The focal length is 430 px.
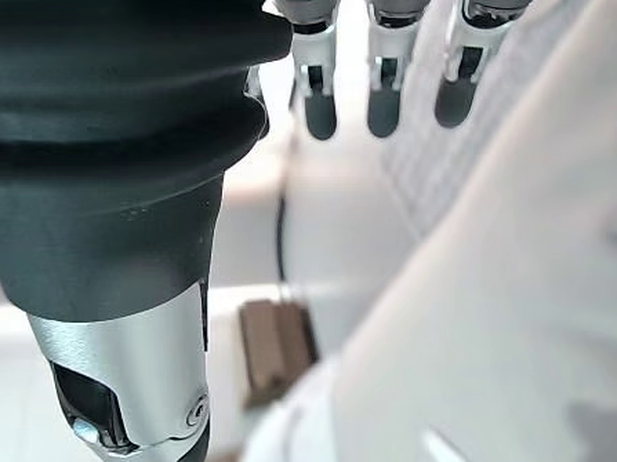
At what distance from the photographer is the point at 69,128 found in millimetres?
50

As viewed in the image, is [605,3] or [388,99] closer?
[388,99]

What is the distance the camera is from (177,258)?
0.204 feet

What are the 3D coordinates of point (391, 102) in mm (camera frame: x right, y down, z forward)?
(33, -50, 172)

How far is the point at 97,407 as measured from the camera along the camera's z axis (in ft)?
0.235

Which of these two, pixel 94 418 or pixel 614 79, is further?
pixel 614 79

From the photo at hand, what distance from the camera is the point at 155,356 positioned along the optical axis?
0.226 feet

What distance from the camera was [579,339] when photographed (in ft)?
1.105

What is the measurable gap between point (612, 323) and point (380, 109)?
0.930 feet

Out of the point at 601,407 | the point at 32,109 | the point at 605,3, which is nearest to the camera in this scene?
the point at 32,109

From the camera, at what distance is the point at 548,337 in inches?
13.86

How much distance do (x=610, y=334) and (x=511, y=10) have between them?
307 millimetres

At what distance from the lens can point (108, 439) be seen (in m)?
0.075

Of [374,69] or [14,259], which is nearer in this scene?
[14,259]

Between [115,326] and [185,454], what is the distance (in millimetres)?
36

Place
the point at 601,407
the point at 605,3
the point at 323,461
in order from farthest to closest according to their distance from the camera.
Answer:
the point at 323,461, the point at 605,3, the point at 601,407

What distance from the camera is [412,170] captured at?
122.3 centimetres

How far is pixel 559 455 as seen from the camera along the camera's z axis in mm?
330

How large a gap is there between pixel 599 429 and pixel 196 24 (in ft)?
1.265

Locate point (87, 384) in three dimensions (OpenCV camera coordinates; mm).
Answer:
(-34, 24, 69)

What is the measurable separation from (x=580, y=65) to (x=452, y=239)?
217mm

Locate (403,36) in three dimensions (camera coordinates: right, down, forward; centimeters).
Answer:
(3.2, -6.5, 14.6)

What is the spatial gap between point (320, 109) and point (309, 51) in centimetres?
2.4
